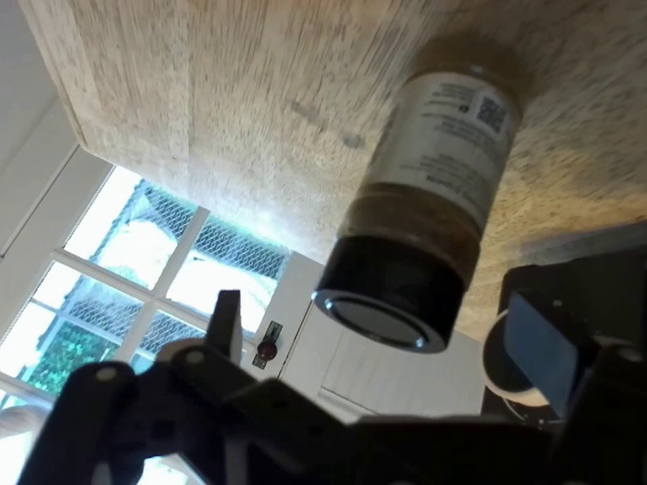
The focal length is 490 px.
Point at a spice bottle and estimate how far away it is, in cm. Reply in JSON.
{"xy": [436, 149], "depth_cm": 15.4}
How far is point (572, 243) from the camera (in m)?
0.252
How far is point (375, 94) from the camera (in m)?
0.218
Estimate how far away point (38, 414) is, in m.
1.188
